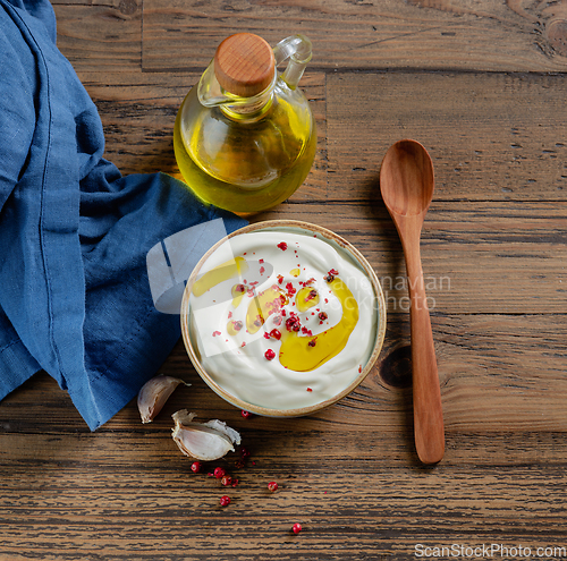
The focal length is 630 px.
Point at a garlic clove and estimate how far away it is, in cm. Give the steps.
Location: (203, 438)
Endpoints: (174, 428), (234, 447)
Span in pixels = sqrt((234 - 174)^2 + (447 - 428)^2) = 63 px
Real span: about 3.4 cm
Depth = focal length * real span / span in pixels = 630 * 3.4 / 63 = 34.0 cm
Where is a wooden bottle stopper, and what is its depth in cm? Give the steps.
Location: (244, 65)
Endpoints: (237, 33), (252, 95)
Span in pixels = sqrt((252 - 237)^2 + (95 - 33)^2) = 64 px
Real span: about 2.9 cm
Depth = focal length * real span / span in pixels = 630 * 2.9 / 64 = 28.5 cm
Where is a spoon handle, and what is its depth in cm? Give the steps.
Location: (423, 367)
Endpoints: (414, 243), (432, 462)
Span in pixels = sqrt((432 - 414)^2 + (462 - 243)^2) = 220 px
Real span: about 12.3 cm
Depth = focal length * real span / span in pixels = 630 * 12.3 / 220 = 35.2 cm
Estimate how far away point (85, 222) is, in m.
0.348
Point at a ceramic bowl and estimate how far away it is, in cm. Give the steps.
Location: (337, 247)
Endpoints: (196, 370), (369, 265)
Span in pixels = sqrt((369 - 196)^2 + (370 - 265)^2) = 202 px
Real span: about 10.7 cm
Depth = focal length * real span / span in pixels = 630 * 10.7 / 202 = 33.4 cm
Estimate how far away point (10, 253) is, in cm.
33.0
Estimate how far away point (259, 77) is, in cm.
28.0
